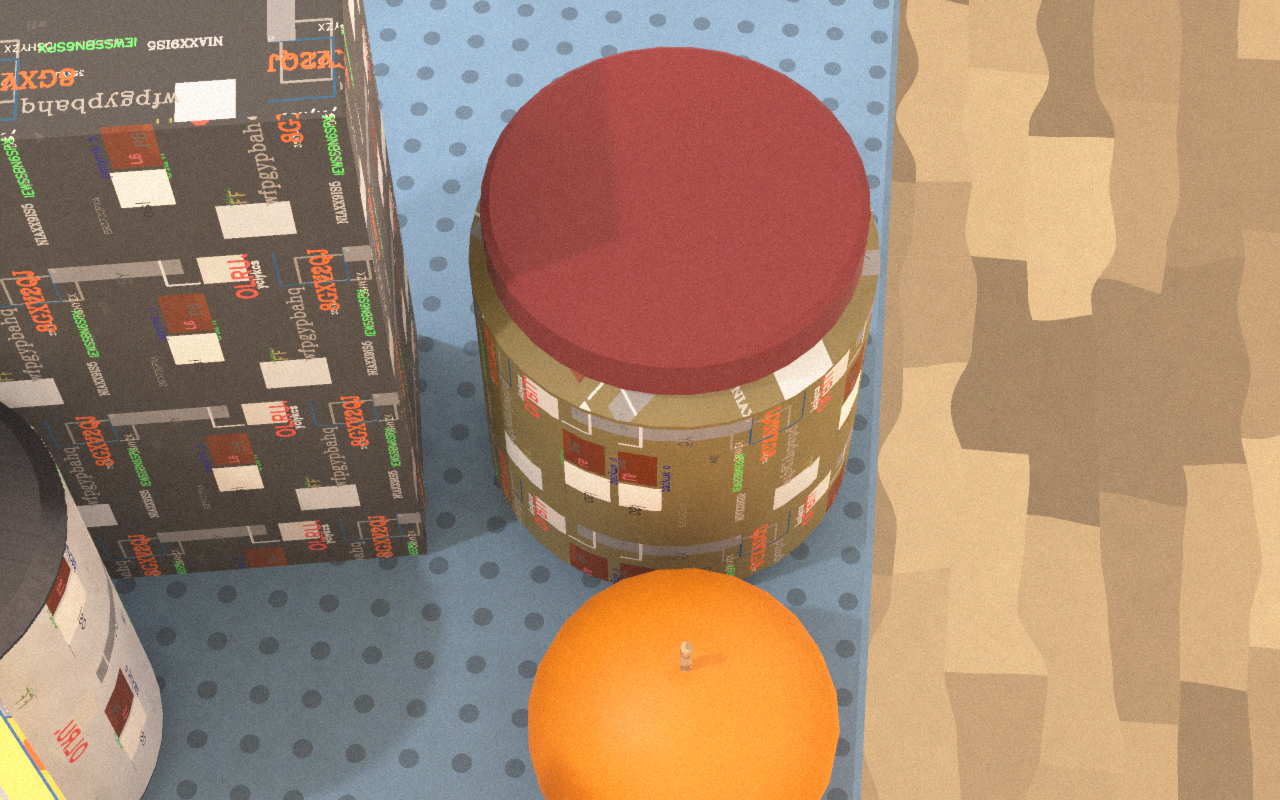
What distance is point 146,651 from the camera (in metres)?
0.536

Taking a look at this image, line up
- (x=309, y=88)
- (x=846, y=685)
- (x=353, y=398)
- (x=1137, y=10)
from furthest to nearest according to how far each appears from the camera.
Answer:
1. (x=1137, y=10)
2. (x=846, y=685)
3. (x=353, y=398)
4. (x=309, y=88)

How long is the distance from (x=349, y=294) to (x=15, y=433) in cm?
7.1

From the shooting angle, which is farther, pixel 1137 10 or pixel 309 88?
pixel 1137 10

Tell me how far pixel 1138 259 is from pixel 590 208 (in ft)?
3.718

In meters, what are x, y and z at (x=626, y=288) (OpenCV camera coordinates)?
(-0.003, -0.023, 0.461)

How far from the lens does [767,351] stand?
1.500 feet

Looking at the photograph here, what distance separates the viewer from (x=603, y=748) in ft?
1.525

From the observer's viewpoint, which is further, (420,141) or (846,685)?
(420,141)

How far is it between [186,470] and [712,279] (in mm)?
129

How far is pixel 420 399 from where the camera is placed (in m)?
0.571

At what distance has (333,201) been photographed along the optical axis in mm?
419

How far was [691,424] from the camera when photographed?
18.42 inches

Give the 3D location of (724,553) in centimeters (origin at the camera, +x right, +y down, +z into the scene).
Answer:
(2.0, 3.6, 52.3)

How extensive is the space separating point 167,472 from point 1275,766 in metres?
1.012

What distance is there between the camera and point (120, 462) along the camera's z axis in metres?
0.496

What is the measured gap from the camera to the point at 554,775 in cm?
47.6

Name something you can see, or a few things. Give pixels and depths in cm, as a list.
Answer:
- jar (672, 311): 45.9 cm
